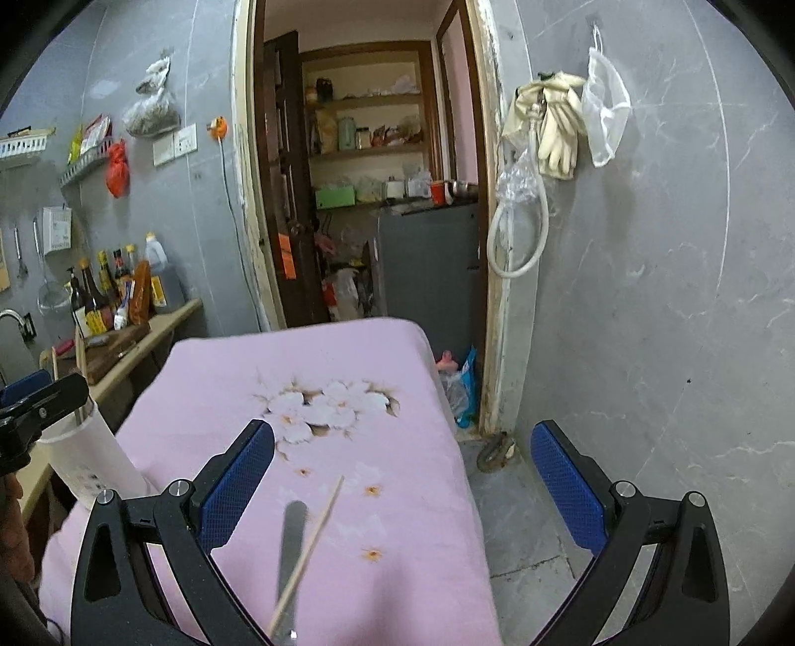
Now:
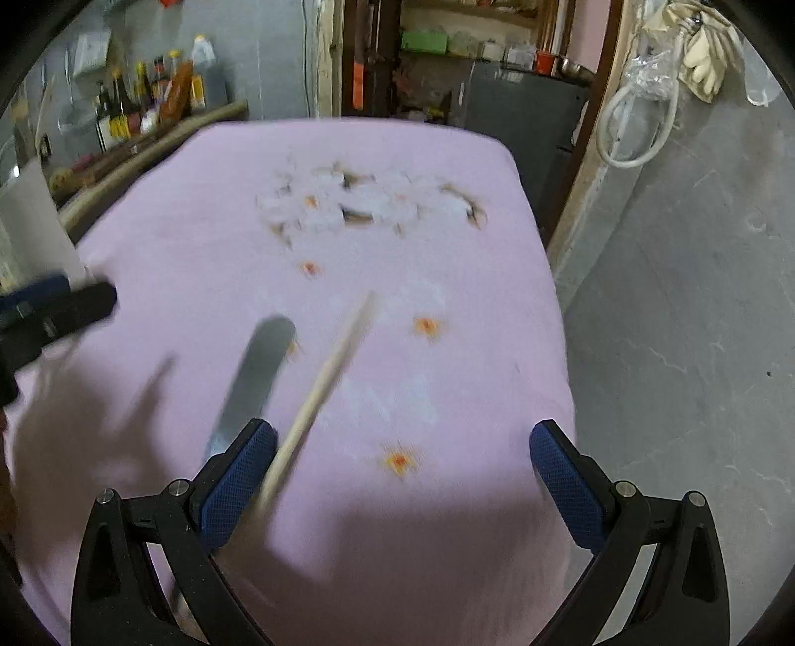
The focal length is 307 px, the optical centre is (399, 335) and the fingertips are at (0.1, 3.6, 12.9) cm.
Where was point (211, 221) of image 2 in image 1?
[225, 441]
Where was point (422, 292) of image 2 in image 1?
[367, 473]
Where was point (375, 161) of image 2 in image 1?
[319, 371]
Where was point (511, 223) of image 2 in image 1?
[416, 403]
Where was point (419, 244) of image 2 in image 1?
[360, 440]
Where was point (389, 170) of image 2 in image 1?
[331, 381]
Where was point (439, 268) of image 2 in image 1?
[374, 455]
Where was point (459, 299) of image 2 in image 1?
[387, 471]
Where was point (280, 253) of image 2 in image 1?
[282, 463]
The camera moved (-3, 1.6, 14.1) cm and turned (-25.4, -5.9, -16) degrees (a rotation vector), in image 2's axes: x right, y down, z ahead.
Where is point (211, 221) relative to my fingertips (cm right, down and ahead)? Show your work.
Same point in image 1: (225, 441)
Lens distortion: too large to triangulate
Depth ≈ 20.1 cm
Right of the camera ≈ -15.2 cm
Down from the camera ≈ -9.2 cm
From the fingertips = (right, down, depth) - fingertips = (-15.2, -9.2, 20.1) - (0.1, 3.6, 12.9) = (-15.3, -12.8, 7.2) cm
If I closed now, would that point be between the fingertips? no
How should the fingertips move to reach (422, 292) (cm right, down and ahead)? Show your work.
Same point in image 1: (367, 473)
Lens distortion: too large to triangulate
Depth ≈ 16.0 cm
Right of the camera = (x - centre x) × depth / focal length = (422 - 399) × 16.0 / 307 = 1.2 cm
Down from the camera = (y - centre y) × depth / focal length = (292 - 335) × 16.0 / 307 = -2.2 cm
From the fingertips = (right, down, depth) - fingertips = (1.2, -2.2, 16.0) - (0.1, 3.6, 12.9) = (1.1, -5.8, 3.1) cm
If I closed now, would that point be between the fingertips? no
